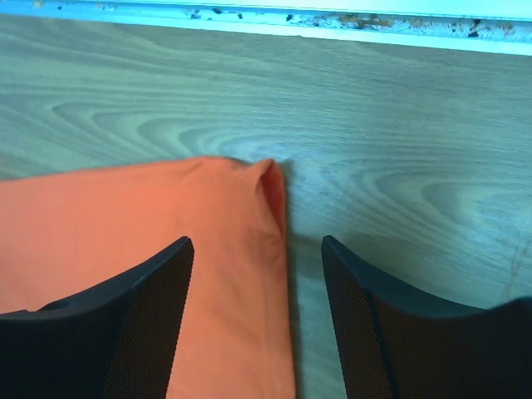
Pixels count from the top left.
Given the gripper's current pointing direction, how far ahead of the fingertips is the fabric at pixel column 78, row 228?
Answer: 6.3 cm forward.
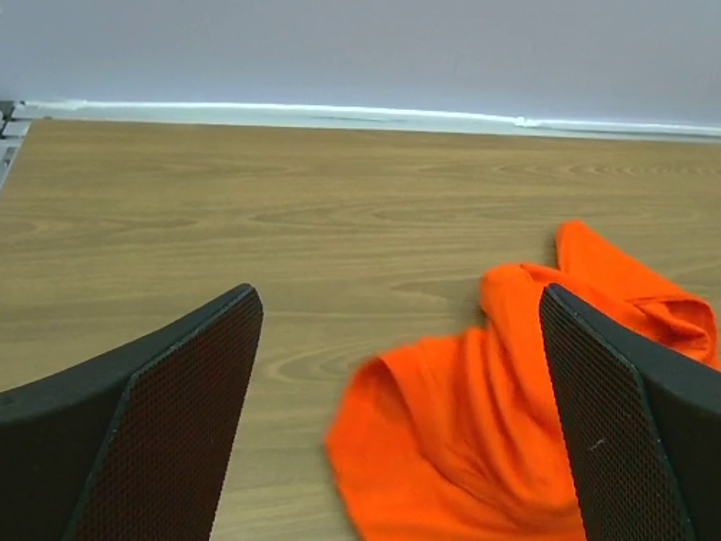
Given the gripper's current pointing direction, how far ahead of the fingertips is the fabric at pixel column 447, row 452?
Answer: 5.0 cm forward.
